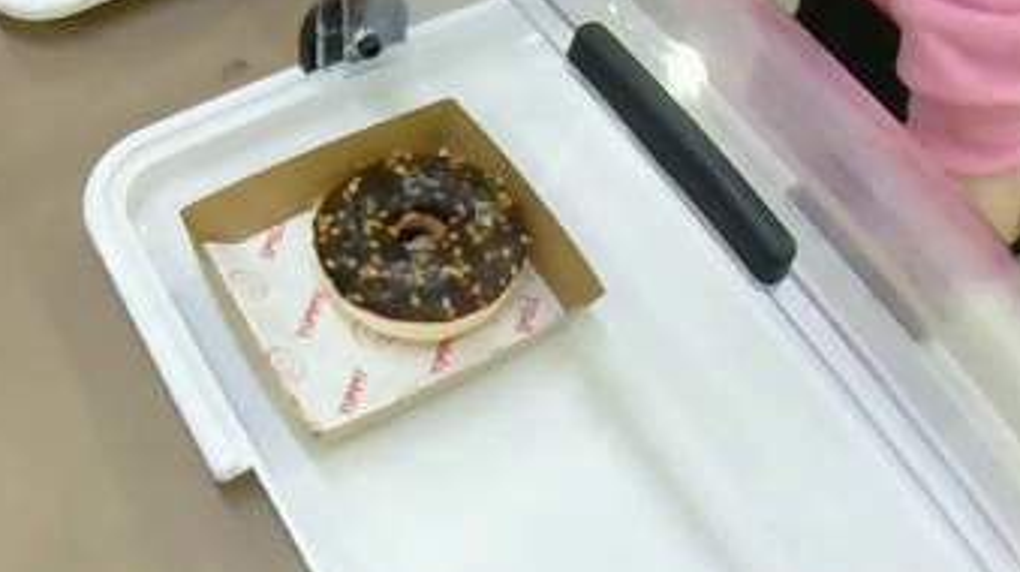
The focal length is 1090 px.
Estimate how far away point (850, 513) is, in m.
0.450
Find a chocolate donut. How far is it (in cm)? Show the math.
Position in the image: (419, 239)
Edges: (331, 291), (514, 199)
Span in pixels = √((514 - 331)² + (291 - 199)²) = 205 px
Actual span ≈ 9.2 cm
Distance from the camera = focal length × actual span / span in pixels = 1090 × 9.2 / 205 = 48.9 cm
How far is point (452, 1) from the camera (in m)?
0.541
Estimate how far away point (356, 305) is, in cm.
45.6
